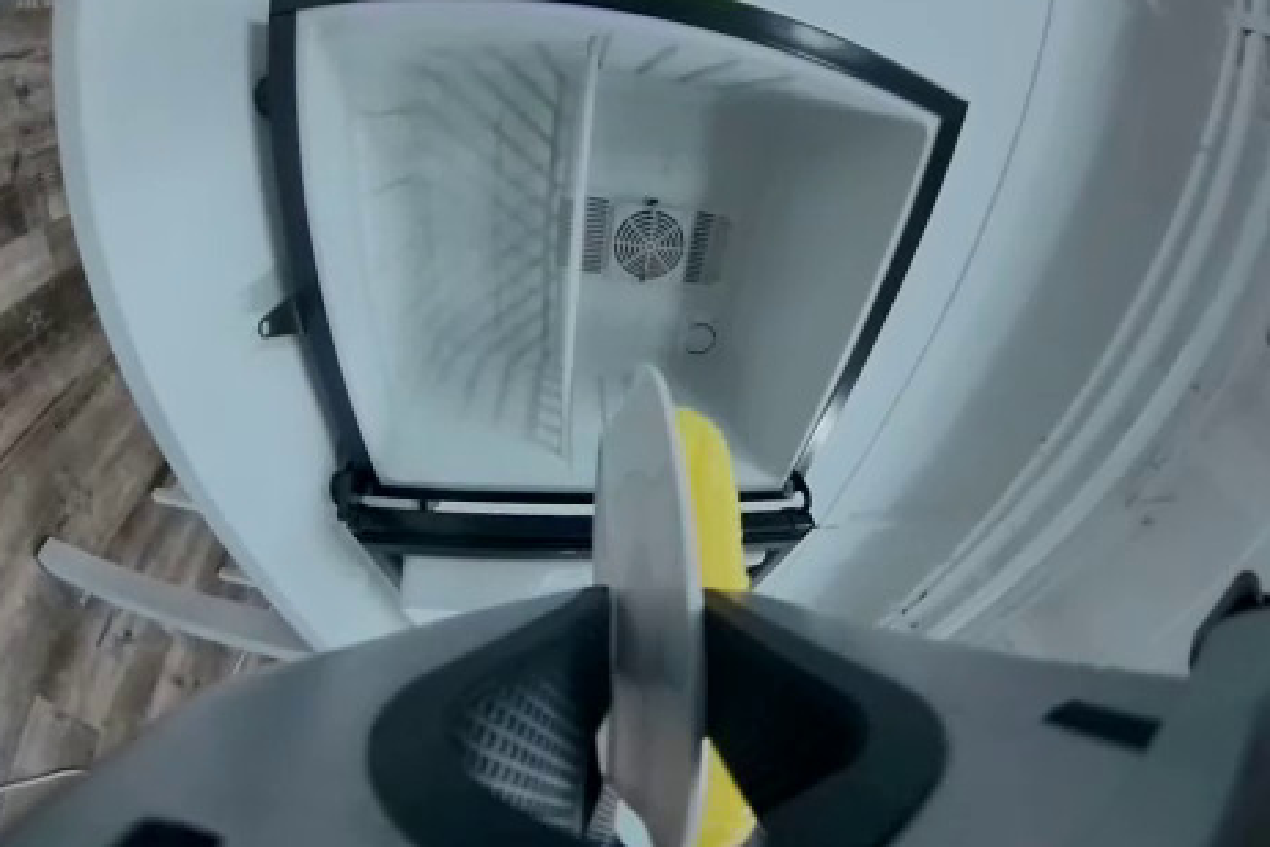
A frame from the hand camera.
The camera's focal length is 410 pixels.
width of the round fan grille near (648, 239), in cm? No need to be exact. ~8 cm.
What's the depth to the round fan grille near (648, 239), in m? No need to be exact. ~0.45 m.
